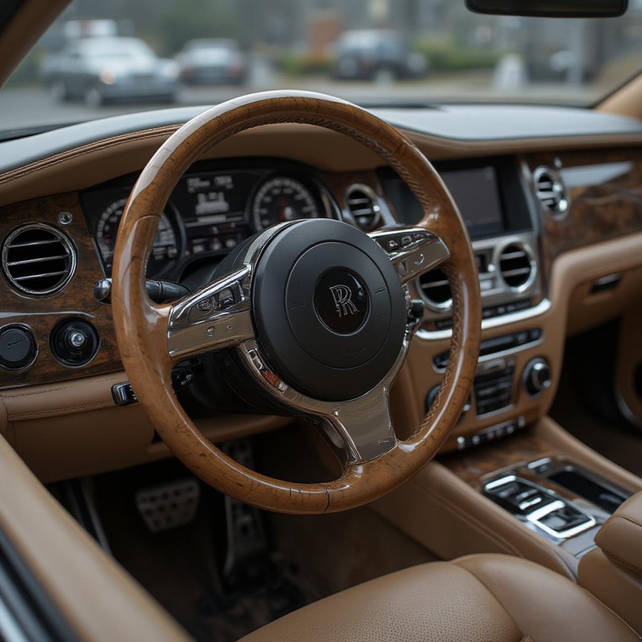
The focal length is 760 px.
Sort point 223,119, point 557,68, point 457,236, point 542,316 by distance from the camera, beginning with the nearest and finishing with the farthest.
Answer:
point 223,119 < point 457,236 < point 542,316 < point 557,68

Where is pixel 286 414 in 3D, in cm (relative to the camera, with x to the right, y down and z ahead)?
(-6, 15, 124)

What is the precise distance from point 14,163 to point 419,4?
26797 mm

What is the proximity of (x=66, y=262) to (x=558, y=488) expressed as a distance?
3.95 ft

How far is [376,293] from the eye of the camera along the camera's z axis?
3.98 feet

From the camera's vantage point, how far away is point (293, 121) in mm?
1238

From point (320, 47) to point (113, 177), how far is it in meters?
24.9

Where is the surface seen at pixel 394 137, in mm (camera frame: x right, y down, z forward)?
(125, -315, 1301)

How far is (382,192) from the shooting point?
5.90 ft

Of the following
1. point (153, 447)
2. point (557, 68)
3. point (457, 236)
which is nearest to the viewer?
point (457, 236)

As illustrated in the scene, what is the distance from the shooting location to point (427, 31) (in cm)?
2483

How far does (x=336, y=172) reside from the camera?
5.72 feet

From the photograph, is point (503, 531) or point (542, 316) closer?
point (503, 531)

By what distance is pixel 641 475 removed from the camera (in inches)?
89.7

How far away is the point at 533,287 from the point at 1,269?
1296 mm

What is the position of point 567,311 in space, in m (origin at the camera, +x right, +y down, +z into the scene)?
(0.72, -0.03, 2.22)

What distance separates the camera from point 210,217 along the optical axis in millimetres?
1602

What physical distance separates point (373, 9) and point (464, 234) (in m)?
27.4

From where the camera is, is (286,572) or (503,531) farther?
(286,572)

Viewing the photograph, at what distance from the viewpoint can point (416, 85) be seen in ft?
57.4

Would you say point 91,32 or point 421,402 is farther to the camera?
point 91,32

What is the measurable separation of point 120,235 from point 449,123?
1.21 metres

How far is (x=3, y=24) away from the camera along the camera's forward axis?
90cm
